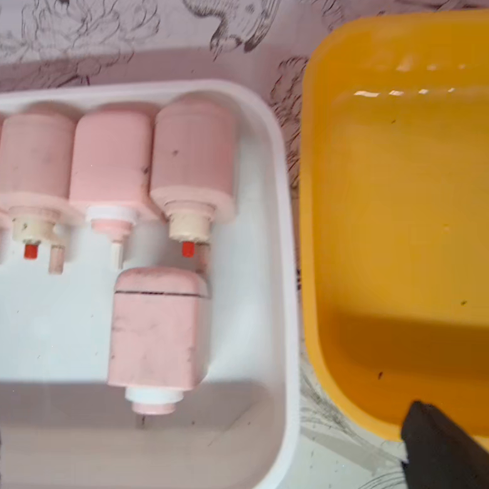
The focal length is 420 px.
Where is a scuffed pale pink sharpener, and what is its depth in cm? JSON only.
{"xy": [158, 312], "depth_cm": 25.9}
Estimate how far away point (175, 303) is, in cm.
26.1
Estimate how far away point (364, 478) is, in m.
0.29
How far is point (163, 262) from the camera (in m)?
0.34
